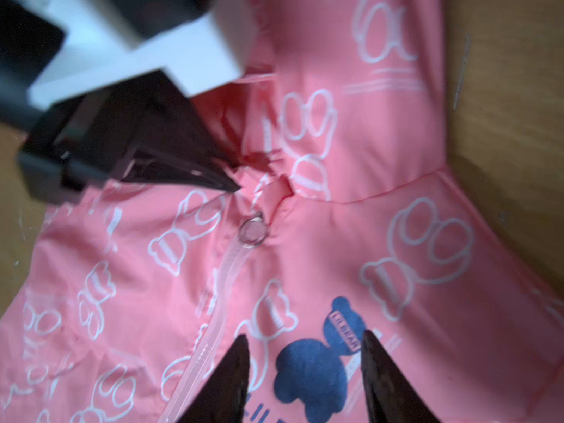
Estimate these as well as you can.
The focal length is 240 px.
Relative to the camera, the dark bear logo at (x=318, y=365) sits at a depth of 0.15 meters.
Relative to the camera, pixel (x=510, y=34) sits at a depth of 0.14 meters.
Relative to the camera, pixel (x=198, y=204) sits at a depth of 0.19 meters.
